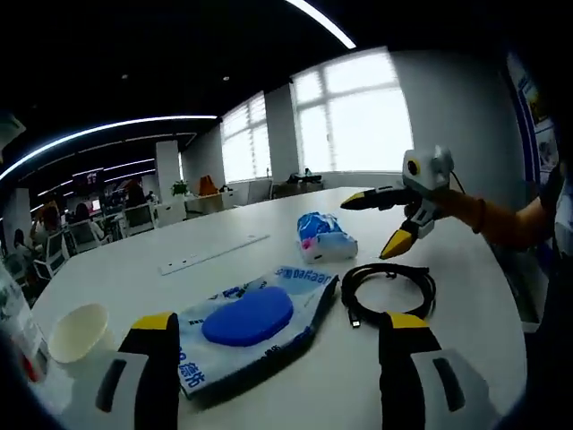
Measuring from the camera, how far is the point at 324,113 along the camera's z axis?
89.13 inches

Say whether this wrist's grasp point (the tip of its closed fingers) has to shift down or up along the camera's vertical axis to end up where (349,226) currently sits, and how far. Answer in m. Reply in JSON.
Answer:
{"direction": "up", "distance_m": 0.048}

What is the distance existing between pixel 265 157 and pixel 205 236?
9.815ft

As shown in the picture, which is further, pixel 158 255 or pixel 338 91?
pixel 338 91

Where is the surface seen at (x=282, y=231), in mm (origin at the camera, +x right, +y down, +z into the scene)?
(0, 18, 541)

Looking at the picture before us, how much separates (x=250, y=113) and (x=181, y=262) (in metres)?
3.793

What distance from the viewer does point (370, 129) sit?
1.890m

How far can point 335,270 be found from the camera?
29.5cm

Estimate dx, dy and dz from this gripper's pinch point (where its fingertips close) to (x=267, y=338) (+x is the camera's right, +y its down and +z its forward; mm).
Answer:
(-12, 54, 27)

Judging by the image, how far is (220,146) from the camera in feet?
13.574

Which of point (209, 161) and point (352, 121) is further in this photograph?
point (209, 161)

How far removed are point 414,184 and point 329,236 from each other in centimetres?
17.1

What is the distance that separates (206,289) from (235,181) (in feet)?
13.131

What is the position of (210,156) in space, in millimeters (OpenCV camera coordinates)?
(-1903, -1832, 4519)

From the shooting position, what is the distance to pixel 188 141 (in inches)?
200.89

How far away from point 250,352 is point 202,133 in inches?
226.59

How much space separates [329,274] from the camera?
0.743ft

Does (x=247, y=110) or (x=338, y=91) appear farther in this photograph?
(x=247, y=110)

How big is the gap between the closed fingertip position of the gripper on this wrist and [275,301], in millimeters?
85

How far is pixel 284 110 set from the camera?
8.724 feet

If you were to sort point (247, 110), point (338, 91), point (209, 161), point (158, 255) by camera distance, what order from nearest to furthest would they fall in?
point (158, 255) → point (338, 91) → point (247, 110) → point (209, 161)

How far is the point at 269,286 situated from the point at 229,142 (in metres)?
4.398

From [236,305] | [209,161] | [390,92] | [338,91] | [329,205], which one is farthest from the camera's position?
[209,161]

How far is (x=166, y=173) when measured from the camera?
175.22 inches

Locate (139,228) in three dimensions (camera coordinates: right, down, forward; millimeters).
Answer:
(-1945, 48, 2018)

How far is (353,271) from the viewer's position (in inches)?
9.93

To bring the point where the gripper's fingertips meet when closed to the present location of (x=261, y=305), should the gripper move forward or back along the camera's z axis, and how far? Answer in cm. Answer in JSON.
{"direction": "forward", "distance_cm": 7.4}
